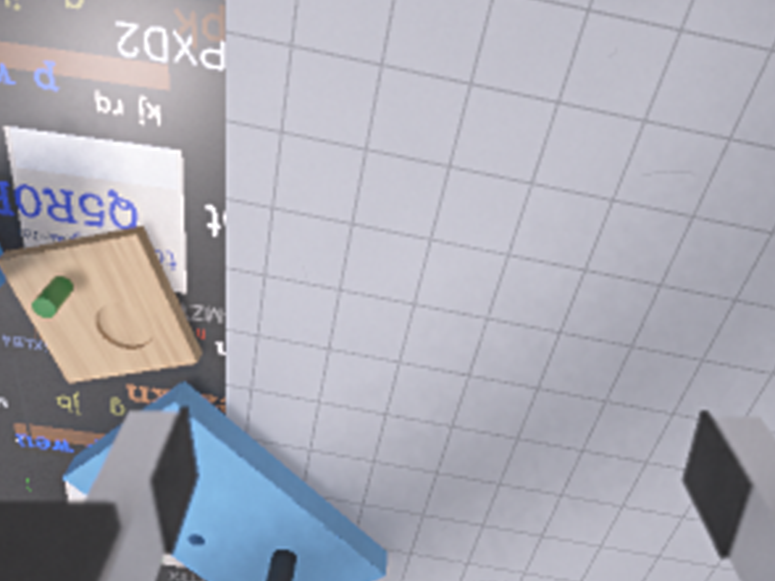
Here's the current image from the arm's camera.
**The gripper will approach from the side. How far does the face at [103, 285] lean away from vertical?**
Approx. 90 degrees

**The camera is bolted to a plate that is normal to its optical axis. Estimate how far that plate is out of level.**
Approx. 33 degrees

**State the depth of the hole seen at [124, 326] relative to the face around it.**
Approx. 0.3 cm

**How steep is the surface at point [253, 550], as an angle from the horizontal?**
Approx. 1 degree

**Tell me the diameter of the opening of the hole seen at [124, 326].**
Approx. 2.8 cm

